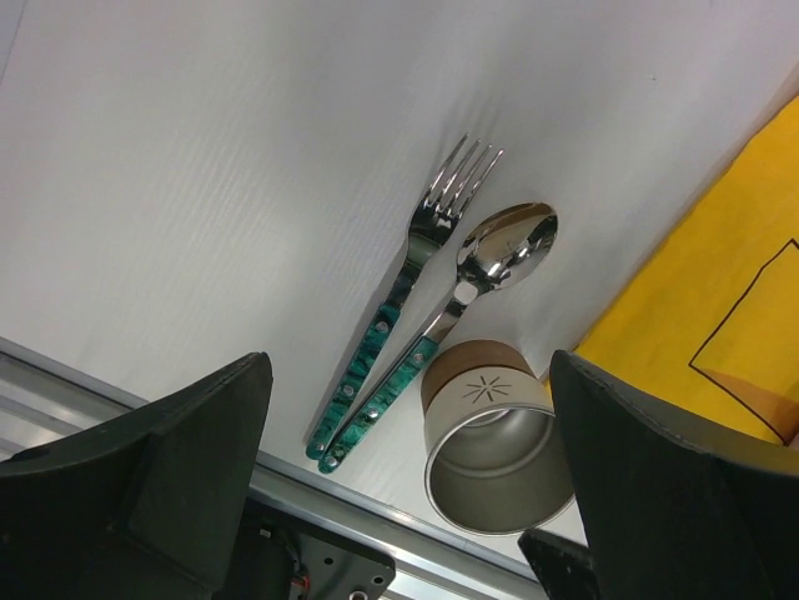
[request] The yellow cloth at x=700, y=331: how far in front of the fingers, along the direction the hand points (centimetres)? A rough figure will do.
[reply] 10 cm more.
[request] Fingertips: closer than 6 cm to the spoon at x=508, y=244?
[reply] no
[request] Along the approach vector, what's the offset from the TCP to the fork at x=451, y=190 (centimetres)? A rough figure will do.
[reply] Roughly 13 cm.
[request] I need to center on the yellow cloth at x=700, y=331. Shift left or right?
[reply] Right!
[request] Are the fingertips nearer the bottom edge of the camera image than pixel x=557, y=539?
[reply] No.
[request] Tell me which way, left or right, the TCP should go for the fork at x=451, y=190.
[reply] Right, no doubt.
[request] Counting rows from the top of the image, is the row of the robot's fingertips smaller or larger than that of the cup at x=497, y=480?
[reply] The row number is smaller for the robot's fingertips.
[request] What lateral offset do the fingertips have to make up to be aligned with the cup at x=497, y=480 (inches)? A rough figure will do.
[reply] Just about 2 in right.
